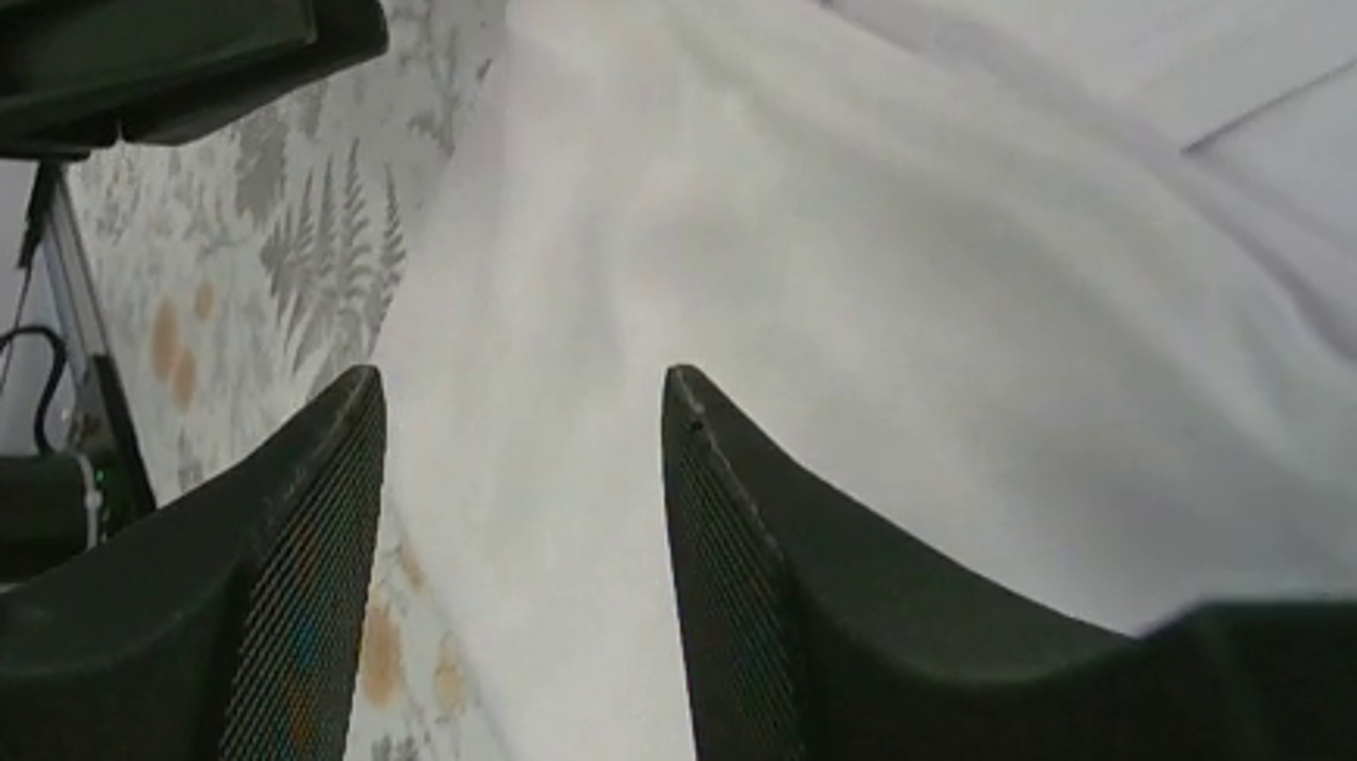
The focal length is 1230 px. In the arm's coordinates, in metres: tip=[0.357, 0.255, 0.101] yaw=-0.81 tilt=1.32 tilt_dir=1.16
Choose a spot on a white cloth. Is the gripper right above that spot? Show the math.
White cloth: at (1087, 363)
Spot straight below the gripper: (1000, 427)
Offset right in the image ≈ 0.017 m
Offset up in the image ≈ 0.009 m
Image right, in the arm's axes = (cos(yaw), sin(yaw)) = (cos(-0.81), sin(-0.81)) = (0.689, -0.724)
Image up, in the arm's axes = (-sin(yaw), cos(yaw)) = (0.724, 0.689)
Move = offset right × image right + offset up × image up = 0.017 × (0.689, -0.724) + 0.009 × (0.724, 0.689) = (0.018, -0.006) m
Goal = tip + move = (0.357, 0.255) + (0.018, -0.006) = (0.375, 0.249) m
Distance to move = √(0.018² + (-0.006)²) = 0.019 m
Lined up (within 0.02 m)? 0.019 < 0.02, so yes
